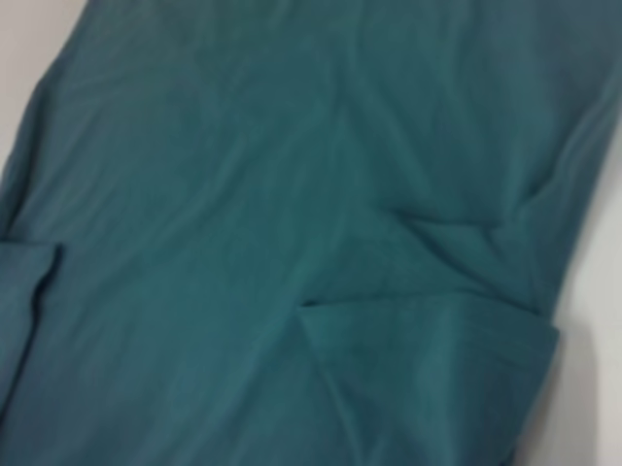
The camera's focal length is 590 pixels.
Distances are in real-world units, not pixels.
1. Tell me how far it is between pixel (531, 252) and pixel (23, 121). Tell me briefly.
roughly 0.470 metres
2. how far apart pixel (206, 197) and pixel (386, 348)
Tell me briefly.
It comes to 0.170 metres.
3. Would you say pixel (386, 348) lies more than 0.11 metres from where the camera is? Write 1 for yes and 0 for no.
1
4. For this image, determine the depth of pixel (115, 394). Tell me briefly.
Approximately 0.328 metres.
5. Judging from the image, how far is pixel (119, 263) from pixel (115, 394)? Tell me briefly.
Looks like 0.091 metres.
6. Verify: pixel (23, 121) has smaller depth from the camera than pixel (206, 197). Write 1 for yes and 0 for no.
0
7. Can you tell me whether pixel (119, 263) or pixel (510, 300) is closer to the camera? Tell me briefly.
Pixel (510, 300) sits closer.
